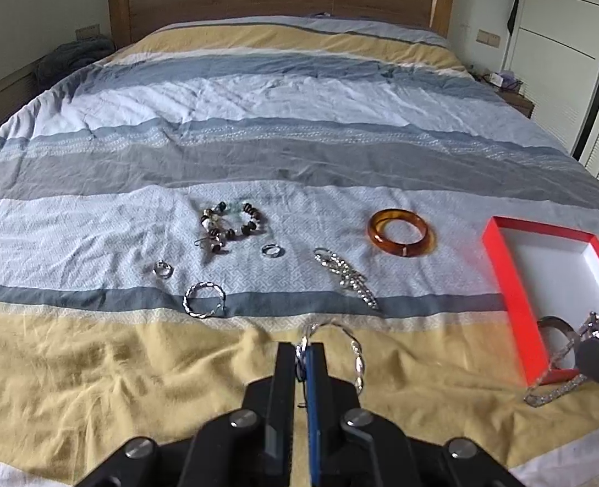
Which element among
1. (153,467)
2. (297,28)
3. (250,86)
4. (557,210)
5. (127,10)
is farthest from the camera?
(127,10)

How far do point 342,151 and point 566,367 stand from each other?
44.5 centimetres

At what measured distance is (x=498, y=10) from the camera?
1.43 meters

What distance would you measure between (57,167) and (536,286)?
76.1cm

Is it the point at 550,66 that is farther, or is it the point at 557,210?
the point at 550,66

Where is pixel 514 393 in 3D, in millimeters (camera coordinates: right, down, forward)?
(197, 133, 240)

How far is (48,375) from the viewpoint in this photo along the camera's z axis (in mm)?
224

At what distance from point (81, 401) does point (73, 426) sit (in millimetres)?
23

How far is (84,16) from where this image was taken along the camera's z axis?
1322mm

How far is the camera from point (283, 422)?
7.6 cm

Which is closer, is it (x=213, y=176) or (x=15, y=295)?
(x=15, y=295)

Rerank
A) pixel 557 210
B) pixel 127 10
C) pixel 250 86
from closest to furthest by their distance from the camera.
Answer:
1. pixel 557 210
2. pixel 250 86
3. pixel 127 10

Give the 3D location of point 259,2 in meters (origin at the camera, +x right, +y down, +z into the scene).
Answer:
(-0.205, -1.239, 1.403)

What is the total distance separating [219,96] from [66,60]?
4.291 ft

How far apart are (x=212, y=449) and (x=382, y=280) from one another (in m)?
0.29

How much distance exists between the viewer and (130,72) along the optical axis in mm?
993

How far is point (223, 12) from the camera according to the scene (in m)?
1.42

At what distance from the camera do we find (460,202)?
0.44 meters

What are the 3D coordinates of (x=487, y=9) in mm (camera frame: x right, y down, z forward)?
(1119, -1433, 1436)

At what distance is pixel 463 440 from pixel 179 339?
9.87 inches

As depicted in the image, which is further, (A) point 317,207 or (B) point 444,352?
(A) point 317,207

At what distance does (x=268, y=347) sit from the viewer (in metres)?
0.27

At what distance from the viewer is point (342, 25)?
130.7cm
